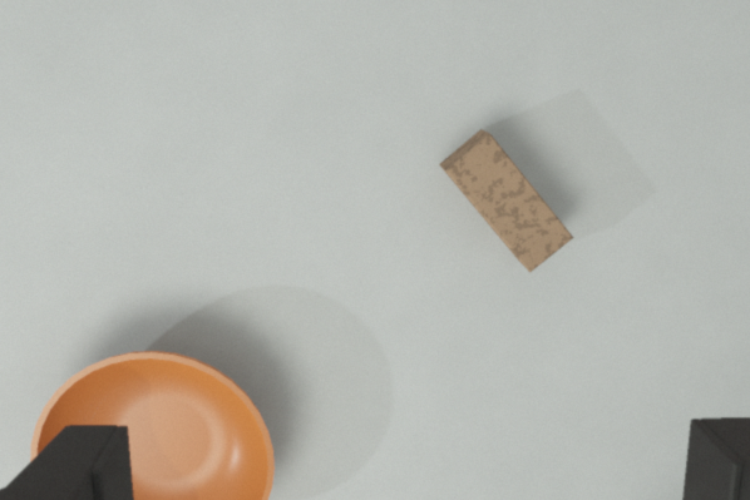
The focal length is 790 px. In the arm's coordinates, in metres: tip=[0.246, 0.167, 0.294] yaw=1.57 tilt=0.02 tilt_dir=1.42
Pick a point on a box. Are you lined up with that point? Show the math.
Box: pixel (506, 199)
Spot straight below the gripper: (351, 200)
Error right in the image ≈ 0.070 m
Error up in the image ≈ 0.004 m
Image right, in the arm's axes = (cos(yaw), sin(yaw)) = (cos(1.57), sin(1.57)) = (0.001, 1.000)
Image up, in the arm's axes = (-sin(yaw), cos(yaw)) = (-1.000, 0.001)
Move = error right * image right + error up * image up = 0.070 * (0.001, 1.000) + 0.004 * (-1.000, 0.001) = (-0.004, 0.070) m
New position = tip + move = (0.246, 0.167) + (-0.004, 0.070) = (0.242, 0.237) m
Distance to move = sqrt((-0.004)^2 + 0.070^2) = 0.070 m
Lined up (within 0.02 m)? 0.070 >= 0.02, so no
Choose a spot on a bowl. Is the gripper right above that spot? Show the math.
Bowl: pixel (174, 446)
Spot straight below the gripper: (351, 200)
Error right in the image ≈ -0.092 m
Error up in the image ≈ -0.126 m
Image right, in the arm's axes = (cos(yaw), sin(yaw)) = (cos(1.57), sin(1.57)) = (0.001, 1.000)
Image up, in the arm's axes = (-sin(yaw), cos(yaw)) = (-1.000, 0.001)
Move = error right * image right + error up * image up = -0.092 * (0.001, 1.000) + (-0.126) * (-1.000, 0.001) = (0.126, -0.092) m
New position = tip + move = (0.246, 0.167) + (0.126, -0.092) = (0.372, 0.075) m
Distance to move = sqrt(0.126^2 + (-0.092)^2) = 0.156 m
Lined up (within 0.02 m)? 0.156 >= 0.02, so no
